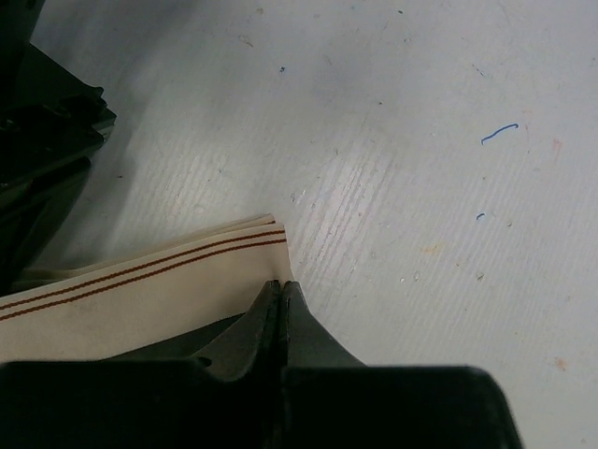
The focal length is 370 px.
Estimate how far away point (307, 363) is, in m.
0.073
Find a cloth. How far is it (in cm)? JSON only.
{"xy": [106, 309], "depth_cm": 14.3}
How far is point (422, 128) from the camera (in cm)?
17.9
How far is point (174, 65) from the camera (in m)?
0.155
